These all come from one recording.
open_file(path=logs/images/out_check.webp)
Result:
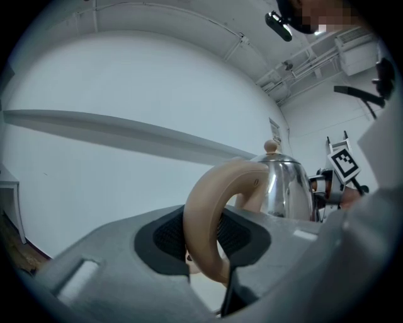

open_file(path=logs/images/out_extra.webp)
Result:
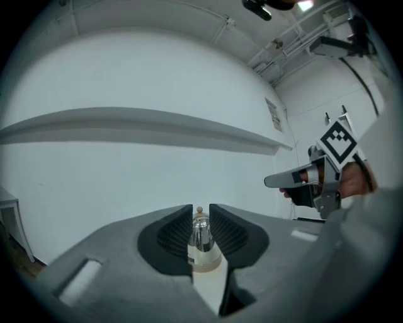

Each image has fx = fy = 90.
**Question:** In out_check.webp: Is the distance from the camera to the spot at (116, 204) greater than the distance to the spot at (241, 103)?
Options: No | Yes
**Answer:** No

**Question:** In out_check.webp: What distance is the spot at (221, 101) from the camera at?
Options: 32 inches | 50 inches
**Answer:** 32 inches

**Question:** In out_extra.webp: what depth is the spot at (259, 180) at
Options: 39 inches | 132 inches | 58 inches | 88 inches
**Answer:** 39 inches

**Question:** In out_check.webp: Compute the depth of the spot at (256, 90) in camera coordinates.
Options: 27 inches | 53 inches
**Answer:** 53 inches

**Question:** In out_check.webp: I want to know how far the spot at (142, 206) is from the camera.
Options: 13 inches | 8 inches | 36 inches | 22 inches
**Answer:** 22 inches

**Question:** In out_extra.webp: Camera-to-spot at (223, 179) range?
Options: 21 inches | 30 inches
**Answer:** 30 inches

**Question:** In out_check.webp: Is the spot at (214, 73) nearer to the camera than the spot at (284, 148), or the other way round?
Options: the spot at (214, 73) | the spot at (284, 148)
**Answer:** the spot at (214, 73)

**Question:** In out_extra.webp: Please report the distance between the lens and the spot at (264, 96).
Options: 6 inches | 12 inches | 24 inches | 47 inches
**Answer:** 47 inches

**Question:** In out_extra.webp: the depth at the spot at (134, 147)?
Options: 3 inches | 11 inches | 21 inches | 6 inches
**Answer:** 21 inches

